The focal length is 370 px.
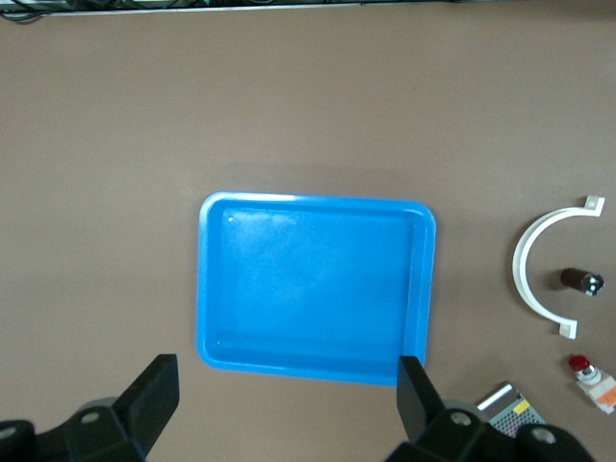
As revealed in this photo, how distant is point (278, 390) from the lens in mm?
579

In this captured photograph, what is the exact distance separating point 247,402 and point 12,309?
1.362 ft

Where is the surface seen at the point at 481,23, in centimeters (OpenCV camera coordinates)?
(23.6, -29.3, 51.2)

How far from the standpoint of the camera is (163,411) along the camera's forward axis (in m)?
0.14

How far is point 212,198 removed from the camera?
53.2cm

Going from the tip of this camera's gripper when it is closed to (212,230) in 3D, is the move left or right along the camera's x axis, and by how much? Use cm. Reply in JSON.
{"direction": "left", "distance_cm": 13.4}

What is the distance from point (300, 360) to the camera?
1.836 feet

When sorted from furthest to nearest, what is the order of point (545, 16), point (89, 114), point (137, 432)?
point (89, 114) > point (545, 16) > point (137, 432)

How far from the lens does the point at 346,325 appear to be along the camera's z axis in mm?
561

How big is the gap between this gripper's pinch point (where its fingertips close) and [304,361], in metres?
0.41

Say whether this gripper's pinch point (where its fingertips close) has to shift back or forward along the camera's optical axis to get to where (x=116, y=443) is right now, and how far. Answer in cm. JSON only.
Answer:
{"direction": "back", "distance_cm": 7.6}

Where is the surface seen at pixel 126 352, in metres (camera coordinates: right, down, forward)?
(-0.296, 0.189, 0.595)

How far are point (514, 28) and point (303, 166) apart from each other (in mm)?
346

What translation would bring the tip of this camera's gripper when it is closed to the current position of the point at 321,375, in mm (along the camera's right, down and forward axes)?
(26, 143, 378)

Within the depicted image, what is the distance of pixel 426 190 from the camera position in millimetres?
535

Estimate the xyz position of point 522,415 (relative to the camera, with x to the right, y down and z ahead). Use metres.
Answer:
(0.291, 0.249, 0.510)

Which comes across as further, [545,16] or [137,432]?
[545,16]

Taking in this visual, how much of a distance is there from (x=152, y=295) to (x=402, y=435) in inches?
17.51

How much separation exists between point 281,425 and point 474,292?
1.184 feet

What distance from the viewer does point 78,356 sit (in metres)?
0.60

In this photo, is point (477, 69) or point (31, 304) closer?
point (477, 69)

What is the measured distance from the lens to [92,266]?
0.59 meters

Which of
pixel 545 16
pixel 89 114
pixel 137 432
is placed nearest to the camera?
pixel 137 432

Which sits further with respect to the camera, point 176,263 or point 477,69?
point 176,263

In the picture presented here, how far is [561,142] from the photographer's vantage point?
20.27 inches

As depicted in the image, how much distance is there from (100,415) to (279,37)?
54.7cm

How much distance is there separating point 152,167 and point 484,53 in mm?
508
